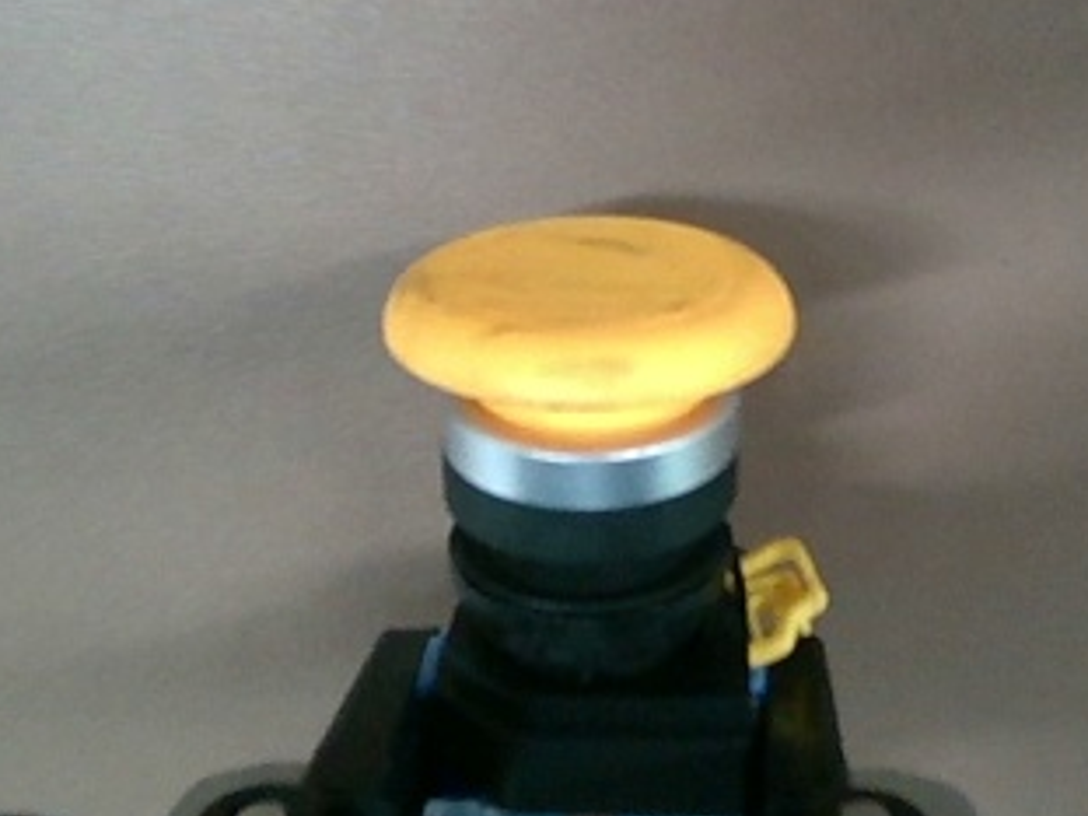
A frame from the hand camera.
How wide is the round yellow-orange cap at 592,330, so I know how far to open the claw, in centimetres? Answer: ~3.7 centimetres
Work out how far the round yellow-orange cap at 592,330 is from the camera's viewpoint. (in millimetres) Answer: ~117 millimetres
